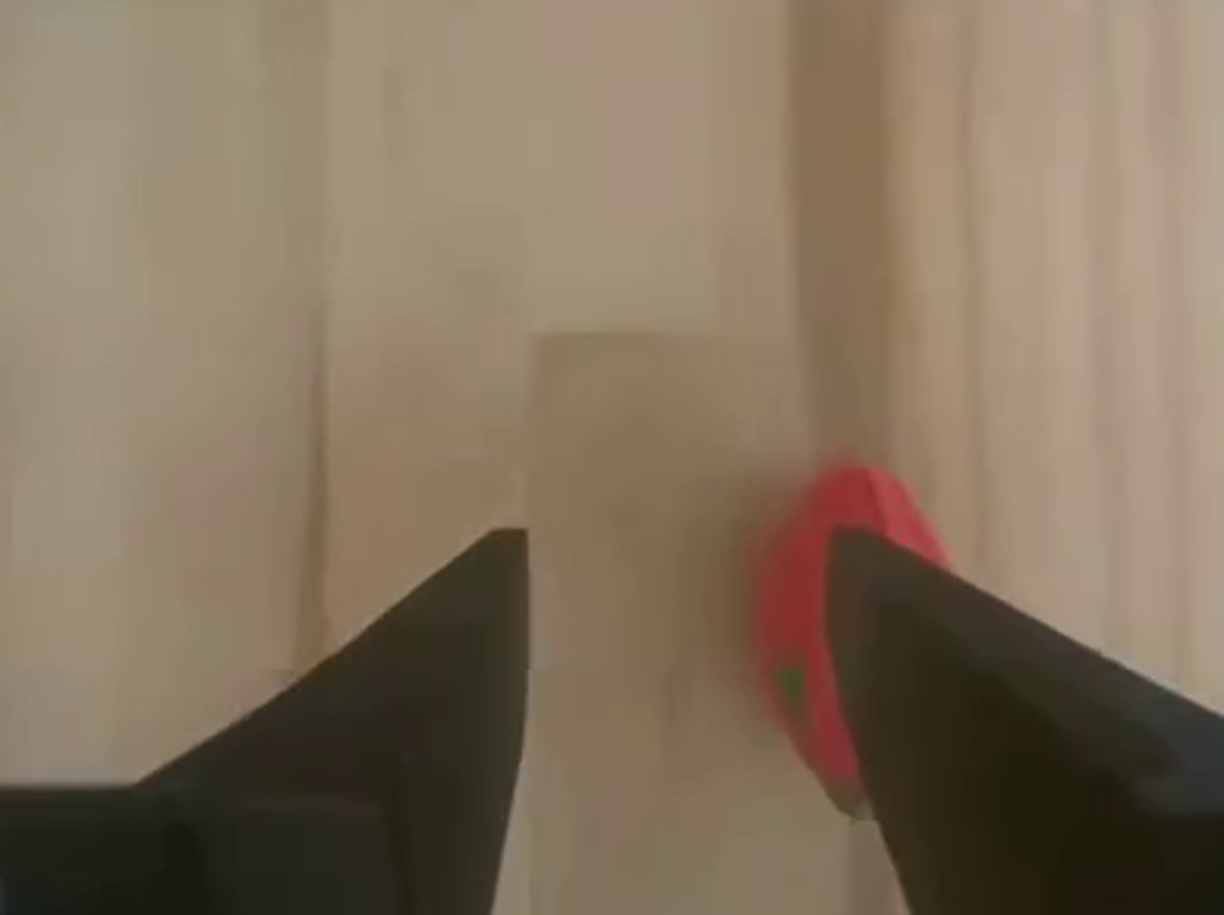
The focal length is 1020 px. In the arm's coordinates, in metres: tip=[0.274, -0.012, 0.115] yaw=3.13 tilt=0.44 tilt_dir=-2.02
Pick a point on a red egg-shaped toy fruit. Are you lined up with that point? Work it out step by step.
Red egg-shaped toy fruit: pixel (860, 501)
Where the gripper would land: (526, 483)
Gap right in the picture ≈ 0.081 m
Gap up in the picture ≈ -0.004 m
Picture right, in the arm's axes = (cos(yaw), sin(yaw)) = (cos(3.13), sin(3.13)) = (-1.000, 0.012)
Picture up, in the arm's axes = (-sin(yaw), cos(yaw)) = (-0.012, -1.000)
Move = gap right * picture right + gap up * picture up = 0.081 * (-1.000, 0.012) + (-0.004) * (-0.012, -1.000) = (-0.081, 0.005) m
Goal = tip + move = (0.274, -0.012) + (-0.081, 0.005) = (0.193, -0.007) m
Length of the move = sqrt((-0.081)^2 + 0.005^2) = 0.081 m
Lined up (within 0.02 m)? 0.081 >= 0.02, so no
